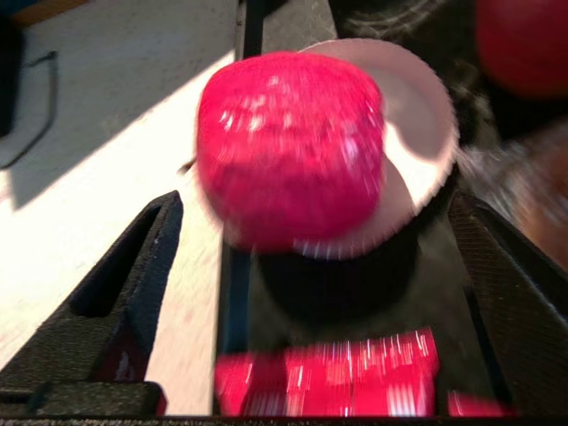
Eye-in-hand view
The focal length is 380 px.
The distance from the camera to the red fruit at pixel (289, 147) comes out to 13 cm.
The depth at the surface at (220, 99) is 14 cm.
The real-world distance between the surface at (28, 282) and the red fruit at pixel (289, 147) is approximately 24 cm.
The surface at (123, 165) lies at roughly 26 cm from the camera.
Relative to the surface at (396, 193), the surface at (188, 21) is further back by 10 cm.
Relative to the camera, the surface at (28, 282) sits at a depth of 27 cm.
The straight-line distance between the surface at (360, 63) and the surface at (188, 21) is 15 cm.
